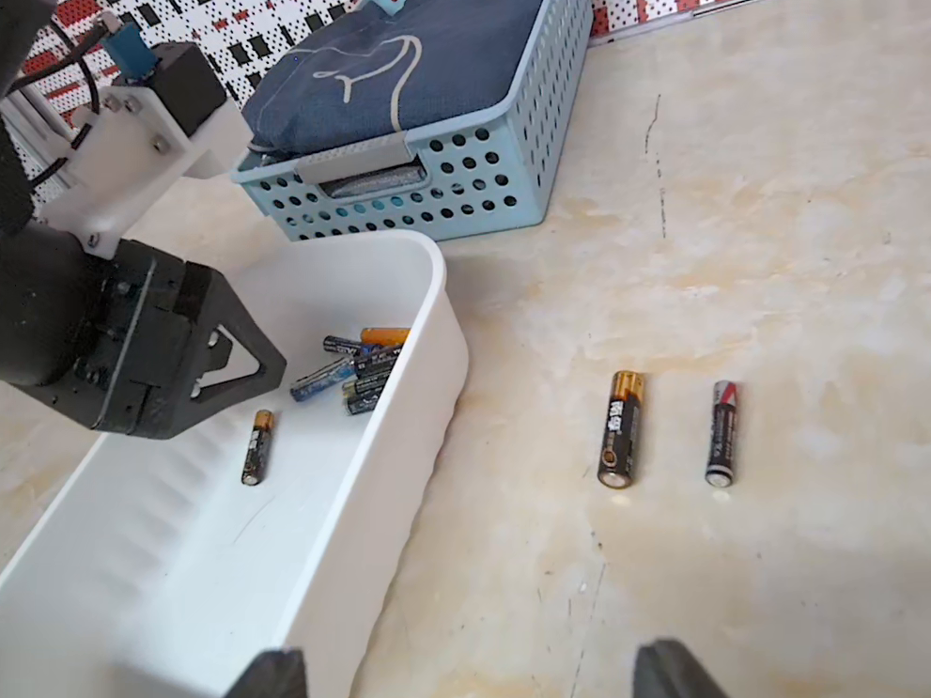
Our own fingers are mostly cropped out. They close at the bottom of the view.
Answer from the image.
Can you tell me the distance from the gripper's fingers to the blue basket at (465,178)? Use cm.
32.2 cm.
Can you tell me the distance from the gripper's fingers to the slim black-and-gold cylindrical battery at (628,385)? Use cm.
20.0 cm.
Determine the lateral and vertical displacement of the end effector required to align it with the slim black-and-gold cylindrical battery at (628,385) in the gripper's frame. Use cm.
7.1 cm to the right and 5.5 cm down.
